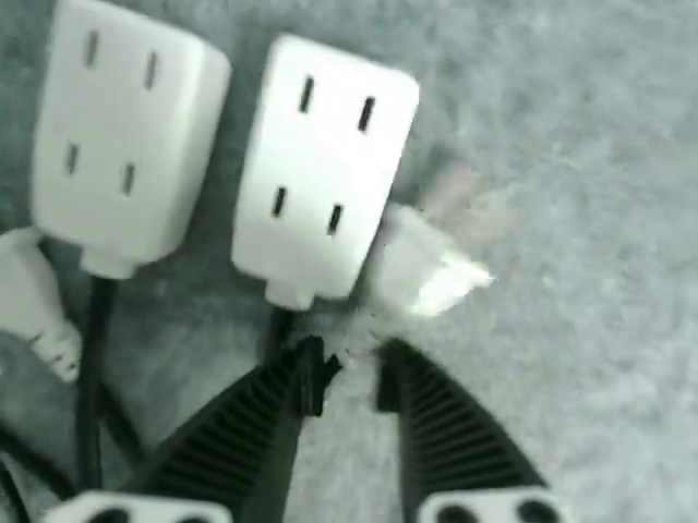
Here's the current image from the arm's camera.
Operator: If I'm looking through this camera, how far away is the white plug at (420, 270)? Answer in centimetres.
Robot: around 10.8 centimetres
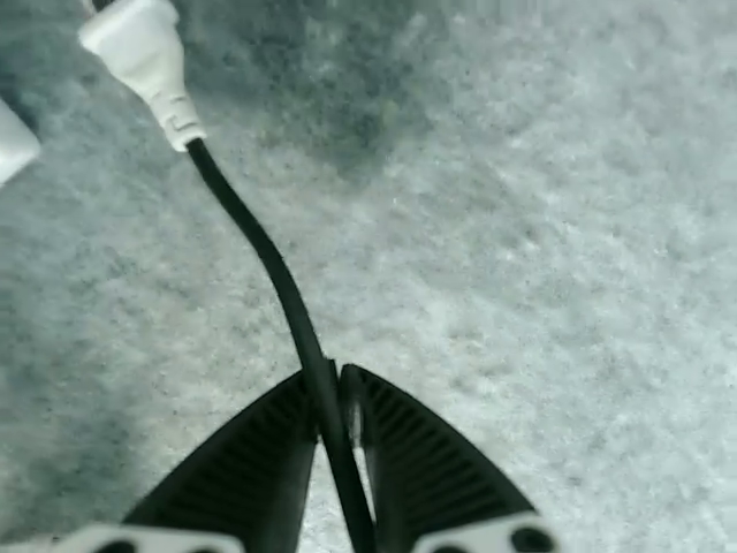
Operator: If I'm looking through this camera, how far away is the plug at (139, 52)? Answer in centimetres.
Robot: around 12.5 centimetres
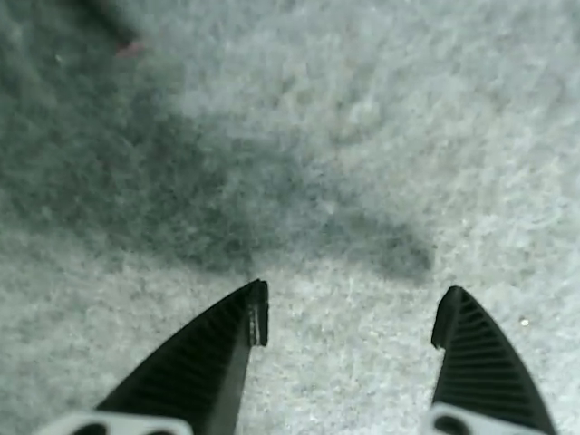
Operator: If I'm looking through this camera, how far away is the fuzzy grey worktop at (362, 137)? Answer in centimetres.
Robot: around 11.1 centimetres
